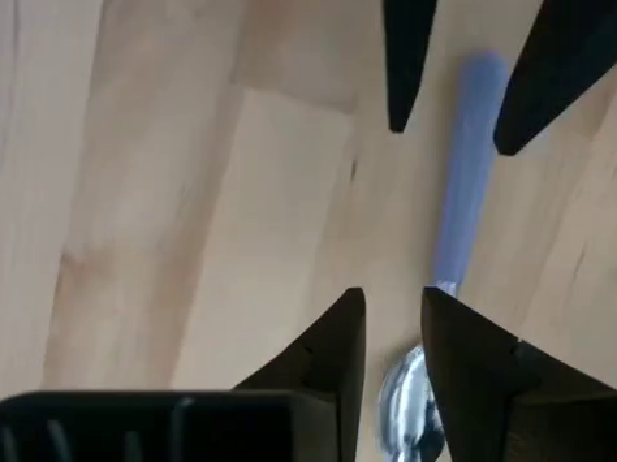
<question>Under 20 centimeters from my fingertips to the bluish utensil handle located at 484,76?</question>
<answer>Yes</answer>
